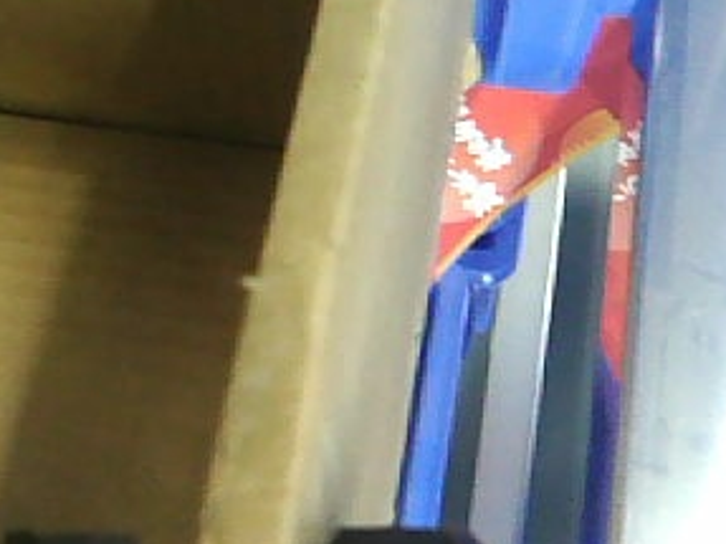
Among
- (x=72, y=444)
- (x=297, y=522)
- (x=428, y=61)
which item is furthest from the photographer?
(x=72, y=444)

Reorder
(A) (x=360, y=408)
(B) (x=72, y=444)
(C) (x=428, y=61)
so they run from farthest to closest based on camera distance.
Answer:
(B) (x=72, y=444), (C) (x=428, y=61), (A) (x=360, y=408)

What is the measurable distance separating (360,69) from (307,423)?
3.2 centimetres

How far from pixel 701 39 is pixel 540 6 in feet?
0.146

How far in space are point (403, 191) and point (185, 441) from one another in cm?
16.6

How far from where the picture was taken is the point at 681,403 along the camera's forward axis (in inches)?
11.78

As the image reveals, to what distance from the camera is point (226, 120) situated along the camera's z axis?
0.326m

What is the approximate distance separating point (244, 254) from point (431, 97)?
0.163 m

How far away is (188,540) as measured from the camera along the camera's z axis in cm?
28.4

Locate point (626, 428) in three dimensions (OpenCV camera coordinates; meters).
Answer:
(0.060, 0.036, 0.298)

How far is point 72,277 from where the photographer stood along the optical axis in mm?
314

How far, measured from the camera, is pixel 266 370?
0.092 meters

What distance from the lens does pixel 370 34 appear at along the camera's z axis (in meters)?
0.108

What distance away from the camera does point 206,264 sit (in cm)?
31.8

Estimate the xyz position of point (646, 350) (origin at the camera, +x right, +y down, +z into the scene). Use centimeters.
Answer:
(6.6, 1.9, 30.7)

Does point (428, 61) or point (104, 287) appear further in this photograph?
point (104, 287)

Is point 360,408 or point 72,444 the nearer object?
point 360,408

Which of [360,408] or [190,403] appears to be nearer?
[360,408]

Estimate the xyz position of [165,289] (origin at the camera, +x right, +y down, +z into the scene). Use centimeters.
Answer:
(-5.0, 0.4, 31.3)

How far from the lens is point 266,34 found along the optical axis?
0.290 metres

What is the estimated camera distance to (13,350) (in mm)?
303

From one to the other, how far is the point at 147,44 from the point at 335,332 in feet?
0.713
